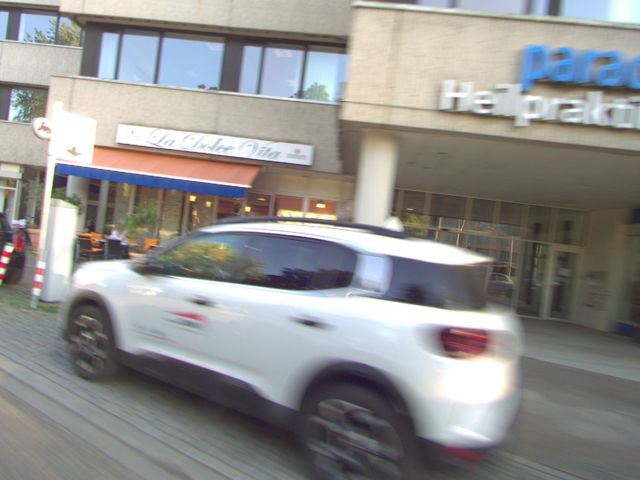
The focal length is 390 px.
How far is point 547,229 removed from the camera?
47.3ft

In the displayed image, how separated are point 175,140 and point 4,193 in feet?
49.5

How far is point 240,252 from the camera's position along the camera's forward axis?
10.1ft

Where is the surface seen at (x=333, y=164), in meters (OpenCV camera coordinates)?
(0.39, -2.15, 11.76)

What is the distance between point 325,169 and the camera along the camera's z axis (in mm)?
11758

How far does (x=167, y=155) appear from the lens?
12.2 meters

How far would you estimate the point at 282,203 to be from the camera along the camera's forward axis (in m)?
15.0

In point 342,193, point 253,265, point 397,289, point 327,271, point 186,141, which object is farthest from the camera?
point 342,193

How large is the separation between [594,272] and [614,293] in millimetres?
900

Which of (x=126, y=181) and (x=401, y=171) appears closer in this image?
(x=401, y=171)

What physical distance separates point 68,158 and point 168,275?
15.4 ft

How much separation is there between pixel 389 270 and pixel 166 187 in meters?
9.87

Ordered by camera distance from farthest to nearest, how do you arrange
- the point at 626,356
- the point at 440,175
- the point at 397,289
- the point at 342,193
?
the point at 342,193 → the point at 440,175 → the point at 626,356 → the point at 397,289

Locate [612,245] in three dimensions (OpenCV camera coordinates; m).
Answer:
(8.43, 0.17, 11.55)

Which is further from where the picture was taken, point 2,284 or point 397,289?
point 2,284

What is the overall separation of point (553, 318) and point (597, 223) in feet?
10.2

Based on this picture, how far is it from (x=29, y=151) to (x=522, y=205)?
22490 millimetres

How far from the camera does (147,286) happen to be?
337 cm

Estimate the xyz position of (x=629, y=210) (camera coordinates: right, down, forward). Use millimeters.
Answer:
(8786, -813, 11427)

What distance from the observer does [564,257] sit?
13.4 m

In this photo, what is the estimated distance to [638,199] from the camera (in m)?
10.0

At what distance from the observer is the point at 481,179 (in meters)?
9.93
